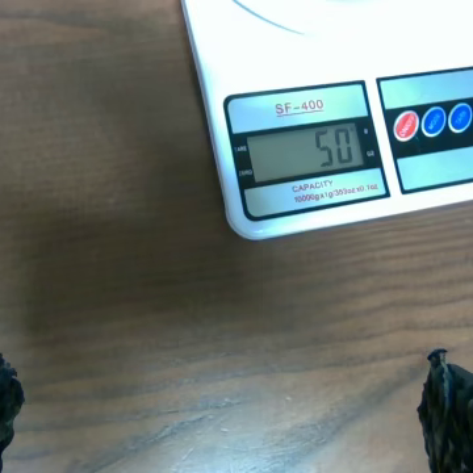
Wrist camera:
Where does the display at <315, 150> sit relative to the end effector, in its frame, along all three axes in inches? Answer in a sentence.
Measured from the fingertips in the gripper frame, the display at <315, 150> lies 1.6 in to the right, 0.9 in up and 4.6 in forward.
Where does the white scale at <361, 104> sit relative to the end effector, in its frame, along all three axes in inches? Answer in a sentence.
Measured from the fingertips in the gripper frame, the white scale at <361, 104> lies 2.5 in to the right, 1.6 in up and 5.1 in forward.
